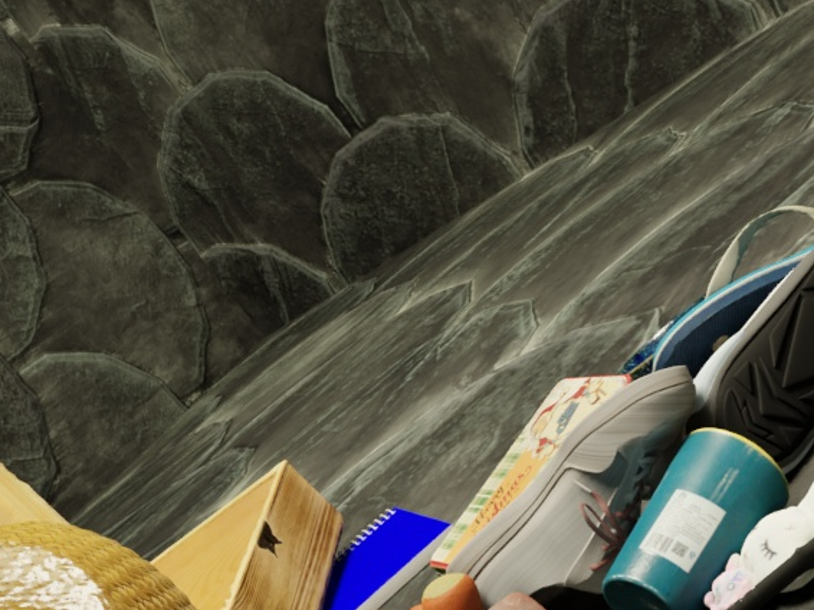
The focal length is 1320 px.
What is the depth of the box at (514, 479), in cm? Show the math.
Edge pixels: (623, 372), (432, 567)
Physical span ≈ 21.8 cm
Span in the image = √((623 − 432)² + (567 − 372)²) = 273 px
Distance from the camera = focal length × physical span ÷ span in the image = 1320 × 21.8 ÷ 273 = 105.4 cm
